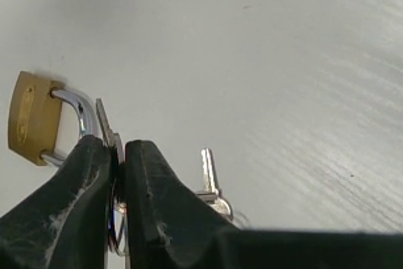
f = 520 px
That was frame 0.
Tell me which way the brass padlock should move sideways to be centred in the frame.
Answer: right
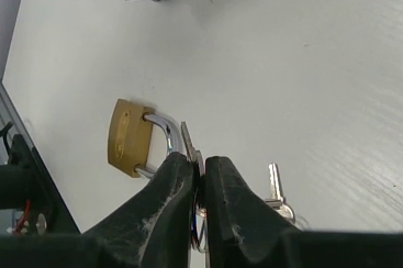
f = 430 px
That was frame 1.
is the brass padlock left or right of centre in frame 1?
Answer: left
